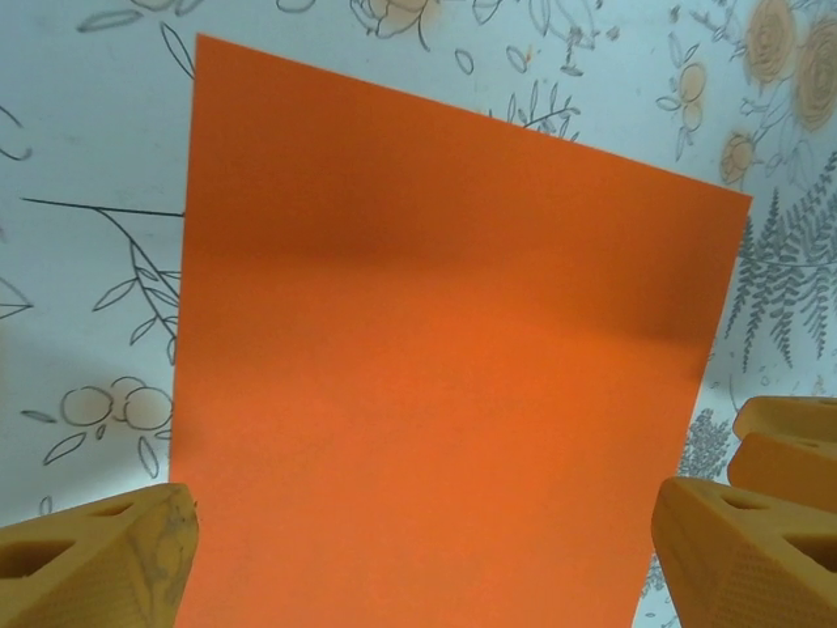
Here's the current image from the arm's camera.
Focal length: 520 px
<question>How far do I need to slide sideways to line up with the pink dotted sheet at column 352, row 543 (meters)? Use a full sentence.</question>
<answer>There isn't a pink dotted sheet in this view.</answer>
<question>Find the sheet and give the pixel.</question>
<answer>column 445, row 380</answer>
